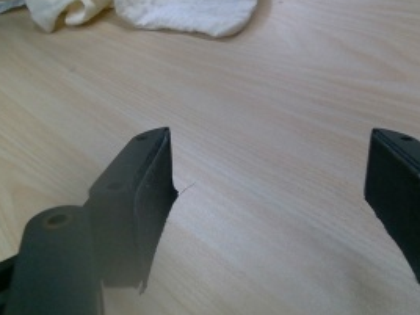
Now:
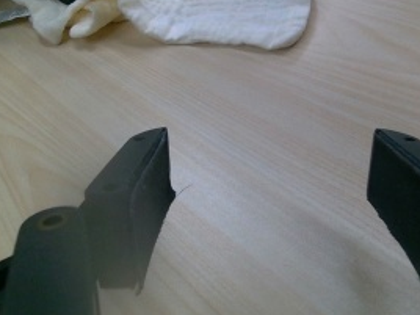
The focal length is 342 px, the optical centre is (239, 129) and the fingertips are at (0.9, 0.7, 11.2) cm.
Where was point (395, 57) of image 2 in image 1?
[359, 64]
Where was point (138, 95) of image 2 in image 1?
[116, 109]
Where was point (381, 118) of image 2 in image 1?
[347, 122]
